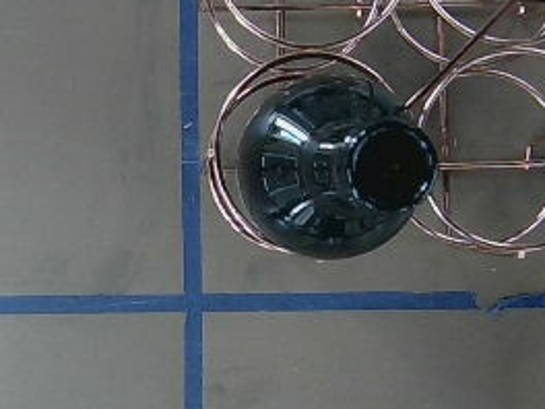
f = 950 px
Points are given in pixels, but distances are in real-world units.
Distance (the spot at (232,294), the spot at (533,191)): 17.3 cm.
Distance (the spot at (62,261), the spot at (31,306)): 3.0 cm.
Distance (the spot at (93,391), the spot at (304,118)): 23.5 cm.
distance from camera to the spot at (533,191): 53.4 cm.
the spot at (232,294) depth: 52.1 cm.
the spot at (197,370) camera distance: 51.8 cm.
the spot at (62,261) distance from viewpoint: 51.3 cm.
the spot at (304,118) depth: 35.3 cm.
